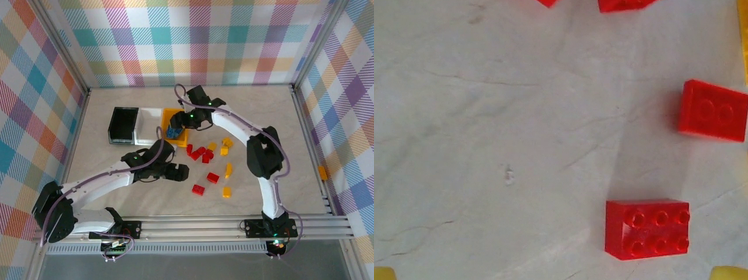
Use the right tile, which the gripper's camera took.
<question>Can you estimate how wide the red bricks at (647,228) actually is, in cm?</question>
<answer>3.3 cm or so.</answer>
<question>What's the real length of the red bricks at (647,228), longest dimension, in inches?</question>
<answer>I'd say 2.0 in.</answer>
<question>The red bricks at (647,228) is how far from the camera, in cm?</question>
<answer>That's 19.8 cm.</answer>
